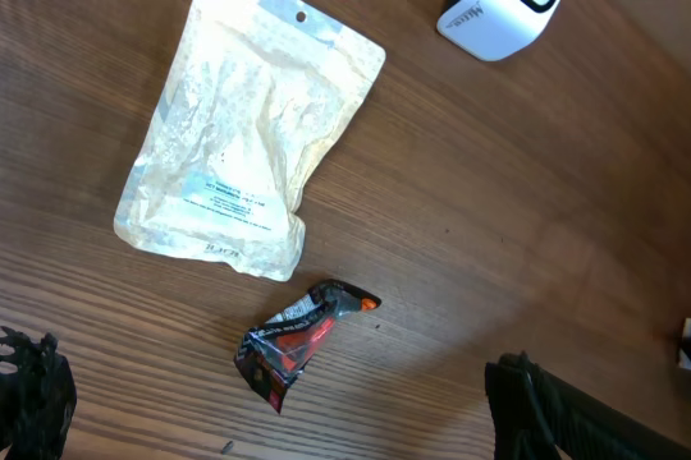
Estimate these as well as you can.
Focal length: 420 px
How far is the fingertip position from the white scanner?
It's 0.420 m.
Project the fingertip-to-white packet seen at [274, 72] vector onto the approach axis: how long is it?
About 0.275 m.
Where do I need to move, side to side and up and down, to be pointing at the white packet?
Correction is 0.009 m to the left and 0.041 m up.
